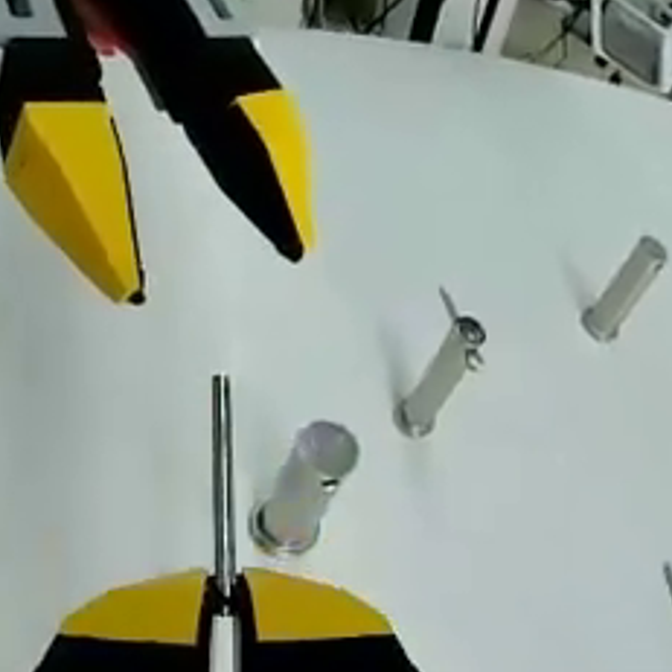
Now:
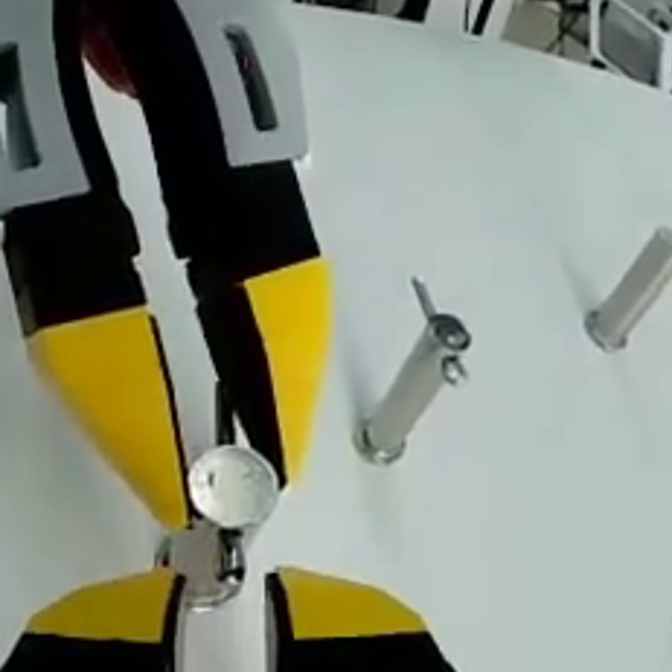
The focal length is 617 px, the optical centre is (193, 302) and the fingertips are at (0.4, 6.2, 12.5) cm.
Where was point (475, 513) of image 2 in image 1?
[494, 479]
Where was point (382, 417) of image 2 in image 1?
[417, 399]
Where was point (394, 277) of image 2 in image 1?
[423, 284]
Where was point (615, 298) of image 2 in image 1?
[607, 296]
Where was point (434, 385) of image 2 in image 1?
[459, 372]
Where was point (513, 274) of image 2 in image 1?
[519, 275]
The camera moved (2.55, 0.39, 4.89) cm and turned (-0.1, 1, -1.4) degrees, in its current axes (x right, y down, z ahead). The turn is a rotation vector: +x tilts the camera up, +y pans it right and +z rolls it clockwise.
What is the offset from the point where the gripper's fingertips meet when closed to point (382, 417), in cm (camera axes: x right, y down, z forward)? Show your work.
Match in image 1: (417, 399)
Lens distortion: too large to triangulate
Depth ≈ 19.3 cm
Right of the camera ≈ 6.2 cm
Down from the camera ≈ 3.8 cm
From the fingertips = (right, down, depth) - fingertips = (6.2, 3.8, 19.3) - (0.4, 6.2, 12.5) = (5.8, -2.4, 6.8) cm
Between the fingers? no
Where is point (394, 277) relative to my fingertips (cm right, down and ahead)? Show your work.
Match in image 1: (423, 284)
Lens distortion: too large to triangulate
Depth ≈ 26.7 cm
Right of the camera ≈ 9.0 cm
Down from the camera ≈ -1.1 cm
From the fingertips = (right, down, depth) - fingertips = (9.0, -1.1, 26.7) - (0.4, 6.2, 12.5) = (8.6, -7.3, 14.2) cm
Between the fingers? no
